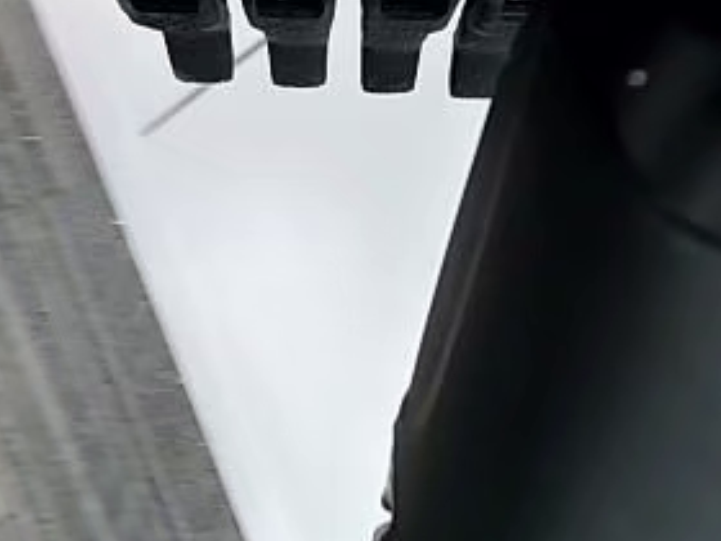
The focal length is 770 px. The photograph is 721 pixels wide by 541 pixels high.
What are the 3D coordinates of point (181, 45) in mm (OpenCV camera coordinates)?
(-31, -40, 132)

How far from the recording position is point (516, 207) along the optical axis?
0.161 ft

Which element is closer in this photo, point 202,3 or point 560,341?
point 560,341

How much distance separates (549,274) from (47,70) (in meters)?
0.641

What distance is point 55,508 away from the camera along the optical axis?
0.595 meters

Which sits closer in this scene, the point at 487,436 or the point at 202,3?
the point at 487,436

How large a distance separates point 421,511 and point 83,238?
0.604 metres

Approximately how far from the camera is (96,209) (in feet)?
2.045

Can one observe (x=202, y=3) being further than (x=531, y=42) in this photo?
Yes

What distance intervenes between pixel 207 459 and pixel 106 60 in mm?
335

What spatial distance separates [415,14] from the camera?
109mm

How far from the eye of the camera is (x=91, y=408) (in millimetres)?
612

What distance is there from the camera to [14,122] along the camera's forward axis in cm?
59.4

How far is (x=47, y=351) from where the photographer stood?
1.963 feet

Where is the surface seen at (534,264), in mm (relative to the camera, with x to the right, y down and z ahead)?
(11, -1, 48)

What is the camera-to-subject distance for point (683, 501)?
4.8 centimetres

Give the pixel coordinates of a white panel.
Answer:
(266,279)

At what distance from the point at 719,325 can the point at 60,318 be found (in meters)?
0.618
